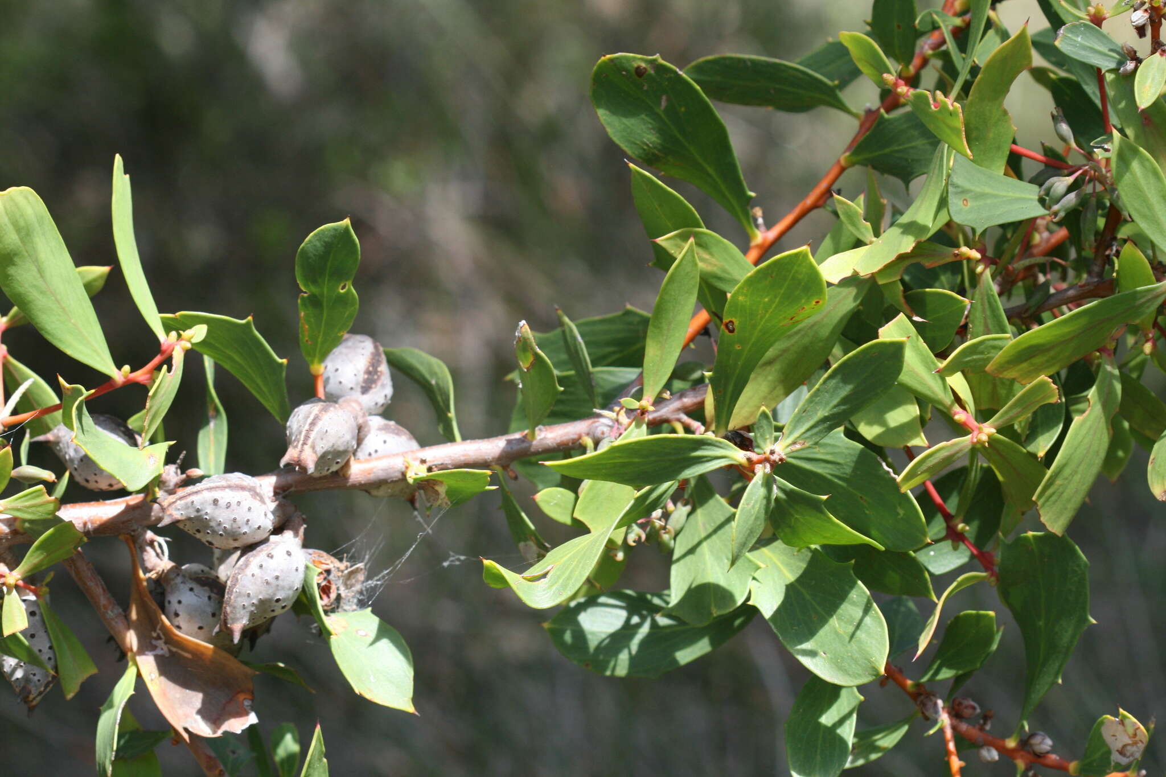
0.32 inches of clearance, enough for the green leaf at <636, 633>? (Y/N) N
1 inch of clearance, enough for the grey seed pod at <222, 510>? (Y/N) Y
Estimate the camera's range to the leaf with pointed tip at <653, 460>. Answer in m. 0.185 metres
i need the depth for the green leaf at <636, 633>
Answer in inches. 9.8 inches
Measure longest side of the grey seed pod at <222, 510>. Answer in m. 0.024 metres
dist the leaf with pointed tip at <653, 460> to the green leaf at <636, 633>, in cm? 7.8 centimetres
